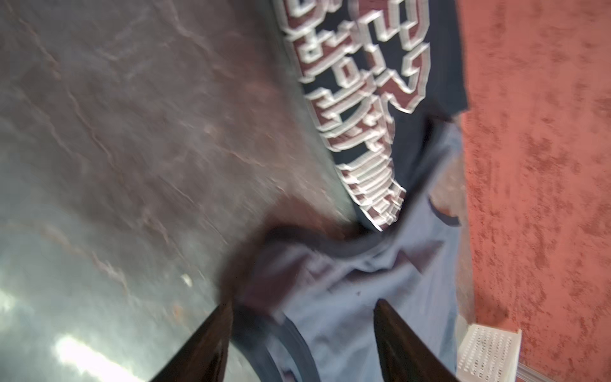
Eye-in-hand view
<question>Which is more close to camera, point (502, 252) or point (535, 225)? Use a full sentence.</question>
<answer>In the depth comparison of point (502, 252) and point (535, 225), the closer one is point (535, 225).</answer>
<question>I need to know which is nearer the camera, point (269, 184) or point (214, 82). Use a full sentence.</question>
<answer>Point (269, 184) and point (214, 82) differ in depth, and the closer of them is point (214, 82).</answer>
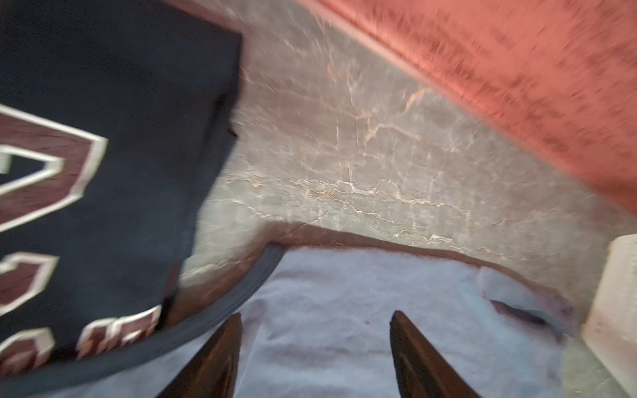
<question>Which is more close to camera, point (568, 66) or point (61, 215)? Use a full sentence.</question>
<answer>In the depth comparison of point (568, 66) and point (61, 215), the closer one is point (61, 215).</answer>
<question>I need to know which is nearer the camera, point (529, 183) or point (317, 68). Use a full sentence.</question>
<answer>Point (529, 183) and point (317, 68) differ in depth, and the closer of them is point (317, 68).</answer>
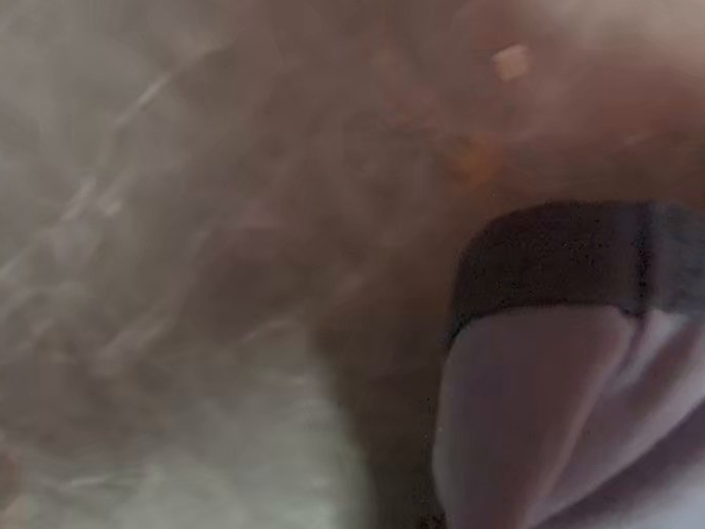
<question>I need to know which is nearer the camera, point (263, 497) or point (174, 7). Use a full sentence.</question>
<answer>Point (263, 497) and point (174, 7) differ in depth, and the closer of them is point (174, 7).</answer>
